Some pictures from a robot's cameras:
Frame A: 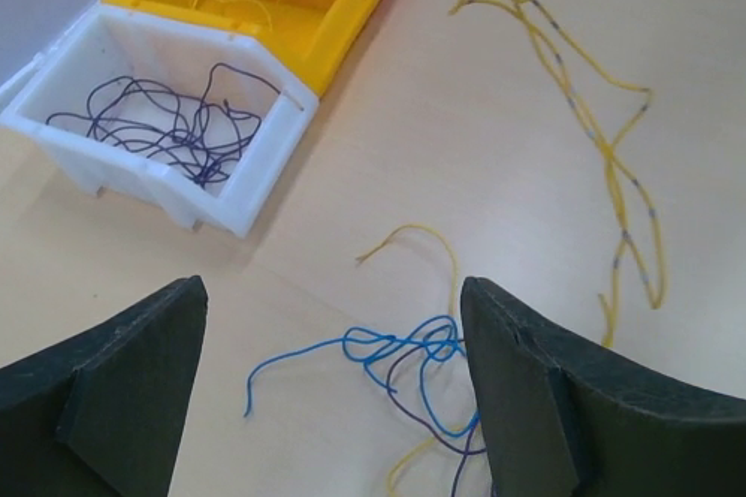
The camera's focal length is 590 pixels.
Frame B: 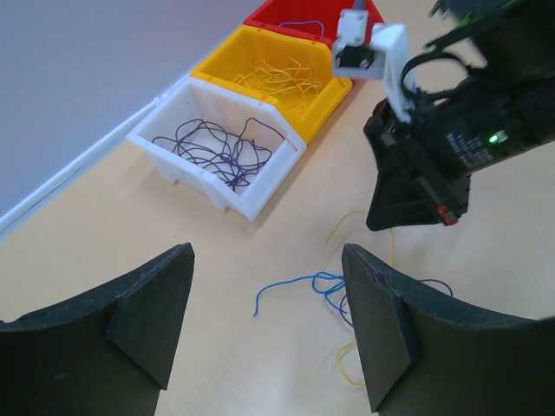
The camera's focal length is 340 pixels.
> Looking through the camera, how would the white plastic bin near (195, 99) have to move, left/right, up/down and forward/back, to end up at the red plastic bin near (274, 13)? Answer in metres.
right 0.106 / up 0.152 / forward 0.058
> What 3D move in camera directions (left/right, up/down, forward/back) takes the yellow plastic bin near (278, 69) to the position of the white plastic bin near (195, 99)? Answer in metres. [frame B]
left 0.113 / down 0.060 / back 0.048
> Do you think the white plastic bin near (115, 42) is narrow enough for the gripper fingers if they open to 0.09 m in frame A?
No.
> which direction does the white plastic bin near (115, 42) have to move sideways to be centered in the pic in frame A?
right
